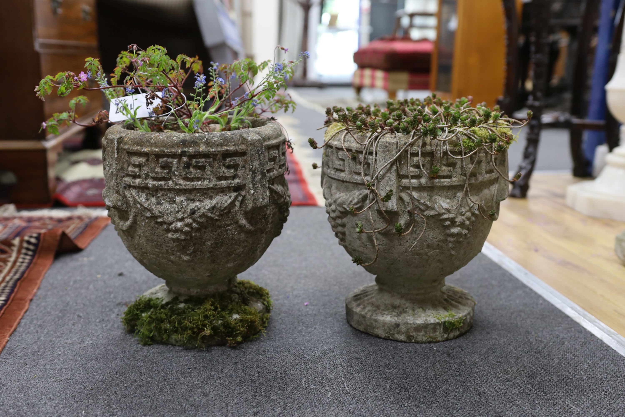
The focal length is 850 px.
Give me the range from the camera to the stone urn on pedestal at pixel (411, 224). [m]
I'd estimate 1.380 m.
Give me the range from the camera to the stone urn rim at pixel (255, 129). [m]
I'd estimate 1.388 m.
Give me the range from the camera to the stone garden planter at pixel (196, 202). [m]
I'd estimate 1.337 m.
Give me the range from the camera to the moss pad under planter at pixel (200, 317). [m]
I'd estimate 1.428 m.
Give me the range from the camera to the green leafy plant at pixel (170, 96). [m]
I'd estimate 1.422 m.
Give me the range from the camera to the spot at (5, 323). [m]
I'd estimate 1.493 m.
